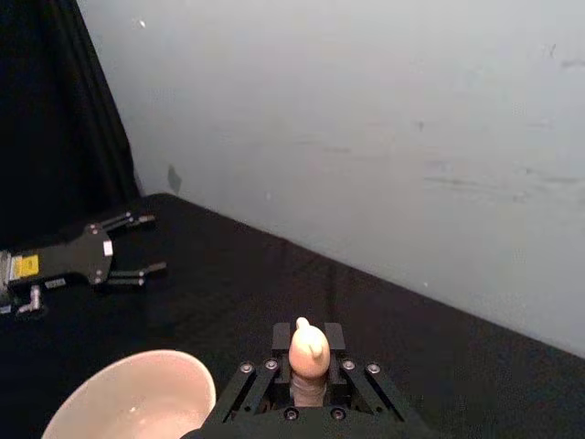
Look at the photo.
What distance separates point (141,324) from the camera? 47.5 cm from the camera.
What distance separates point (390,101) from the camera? 39.7 cm from the camera.
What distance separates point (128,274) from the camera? 37.9 cm from the camera.
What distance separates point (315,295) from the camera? 48.5 cm from the camera.
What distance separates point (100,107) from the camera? 88.1 cm from the camera.
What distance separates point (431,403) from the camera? 33.4 cm from the camera.
